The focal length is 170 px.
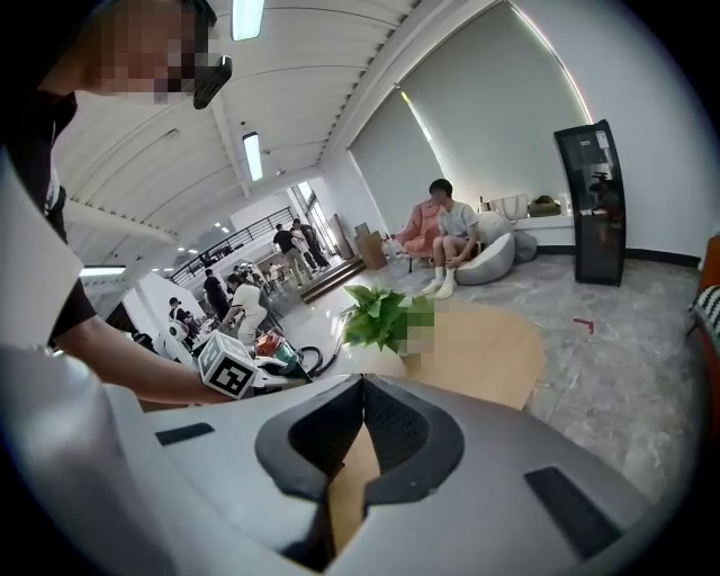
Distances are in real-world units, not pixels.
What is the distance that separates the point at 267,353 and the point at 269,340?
0.131 m

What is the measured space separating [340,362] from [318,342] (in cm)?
55.7

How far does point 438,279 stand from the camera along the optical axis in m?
1.681

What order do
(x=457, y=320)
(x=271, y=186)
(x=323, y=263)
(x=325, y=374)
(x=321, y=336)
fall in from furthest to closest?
(x=323, y=263) > (x=271, y=186) > (x=321, y=336) > (x=325, y=374) > (x=457, y=320)

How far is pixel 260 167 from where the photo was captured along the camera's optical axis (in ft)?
6.754

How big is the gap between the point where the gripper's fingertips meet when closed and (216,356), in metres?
0.228

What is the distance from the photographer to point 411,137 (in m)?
1.847

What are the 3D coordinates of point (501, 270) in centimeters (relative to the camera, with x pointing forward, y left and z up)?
(126.1, -123.0, 17.9)

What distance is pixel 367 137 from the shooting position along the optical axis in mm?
2393

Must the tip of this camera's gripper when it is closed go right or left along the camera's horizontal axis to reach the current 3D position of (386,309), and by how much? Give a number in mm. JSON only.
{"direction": "right", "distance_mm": 60}

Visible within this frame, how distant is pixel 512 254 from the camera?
1209mm

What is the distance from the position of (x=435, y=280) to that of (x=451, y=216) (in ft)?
2.175

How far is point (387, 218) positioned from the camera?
3.267m

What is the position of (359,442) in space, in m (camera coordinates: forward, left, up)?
(0.340, 0.008, -0.378)

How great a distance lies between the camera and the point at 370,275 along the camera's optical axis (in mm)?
3260

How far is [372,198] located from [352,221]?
3.221 feet

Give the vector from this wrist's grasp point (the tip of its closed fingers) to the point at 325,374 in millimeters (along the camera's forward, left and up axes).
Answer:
(1223, 302, -647)

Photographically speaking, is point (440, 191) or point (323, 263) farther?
point (323, 263)

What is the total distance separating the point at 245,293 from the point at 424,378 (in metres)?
2.452

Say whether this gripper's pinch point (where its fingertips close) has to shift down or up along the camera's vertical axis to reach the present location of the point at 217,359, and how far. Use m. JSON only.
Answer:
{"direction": "down", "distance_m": 0.046}

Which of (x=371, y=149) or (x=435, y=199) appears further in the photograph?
(x=371, y=149)

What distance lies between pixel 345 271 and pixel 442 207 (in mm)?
2750

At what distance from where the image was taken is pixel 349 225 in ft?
14.035

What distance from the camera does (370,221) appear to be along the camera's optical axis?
3563 mm

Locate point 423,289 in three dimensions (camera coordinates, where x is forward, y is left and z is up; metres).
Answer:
(1.763, -0.654, 0.011)

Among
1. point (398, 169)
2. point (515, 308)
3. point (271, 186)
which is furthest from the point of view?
point (271, 186)

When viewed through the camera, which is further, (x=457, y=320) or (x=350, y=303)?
(x=350, y=303)
